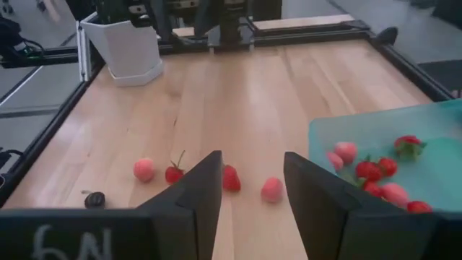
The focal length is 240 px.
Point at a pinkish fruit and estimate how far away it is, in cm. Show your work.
Position in the image: (345, 150)
Edges: (345, 141), (345, 164)
Size in the image = 164 - 141 = 23 px
Actual size ≈ 3.2 cm
Distance = focal length · actual size / size in the image = 240 · 3.2 / 23 = 33.4 cm
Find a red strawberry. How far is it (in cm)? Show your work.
Position in the image: (232, 183)
Edges: (231, 166), (231, 191)
Size in the image = 191 - 166 = 25 px
Actual size ≈ 3.3 cm
Distance = focal length · actual size / size in the image = 240 · 3.3 / 25 = 31.7 cm
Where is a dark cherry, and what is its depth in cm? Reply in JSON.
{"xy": [95, 201], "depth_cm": 30.7}
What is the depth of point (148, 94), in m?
0.512
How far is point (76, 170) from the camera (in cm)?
37.2
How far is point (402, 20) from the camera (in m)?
2.759
